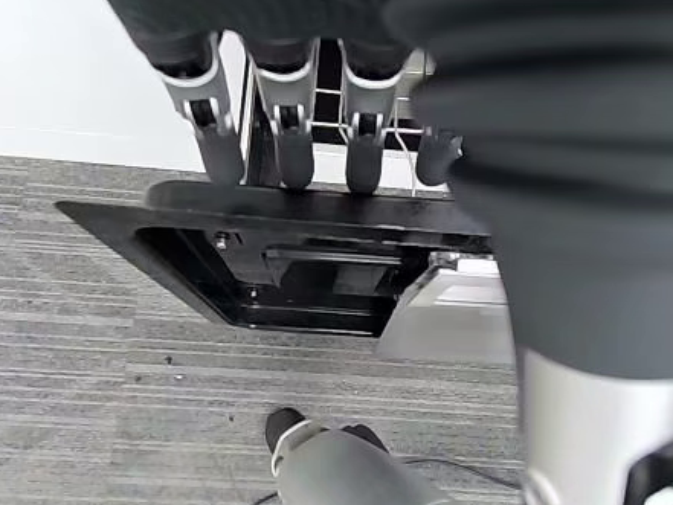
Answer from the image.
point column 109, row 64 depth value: 608 mm
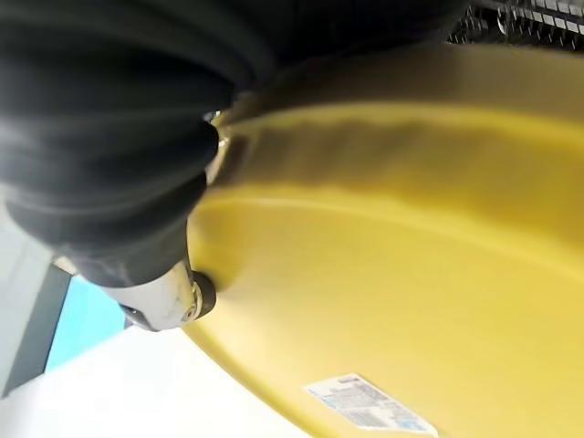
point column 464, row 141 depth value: 51 mm
